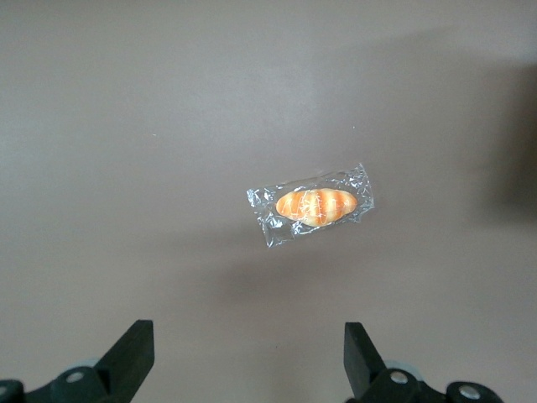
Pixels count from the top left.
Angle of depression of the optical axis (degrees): 83 deg
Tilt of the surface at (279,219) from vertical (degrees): 81 deg
